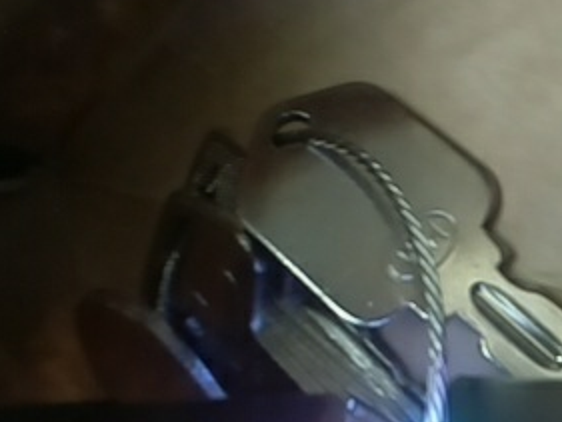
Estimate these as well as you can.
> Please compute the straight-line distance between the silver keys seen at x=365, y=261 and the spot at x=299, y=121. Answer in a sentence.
The real-world distance between the silver keys seen at x=365, y=261 and the spot at x=299, y=121 is approximately 2.1 cm.
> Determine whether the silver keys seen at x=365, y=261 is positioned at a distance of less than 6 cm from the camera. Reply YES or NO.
NO.
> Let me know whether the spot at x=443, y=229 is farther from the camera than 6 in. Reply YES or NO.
NO.
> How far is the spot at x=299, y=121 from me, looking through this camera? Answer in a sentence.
From where the picture was taken, the spot at x=299, y=121 is about 8.8 cm away.
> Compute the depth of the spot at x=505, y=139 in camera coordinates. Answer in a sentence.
The distance from the camera to the spot at x=505, y=139 is 7.2 cm.
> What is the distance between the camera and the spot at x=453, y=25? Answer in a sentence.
Along the camera's viewing axis, the spot at x=453, y=25 is 7.6 cm out.
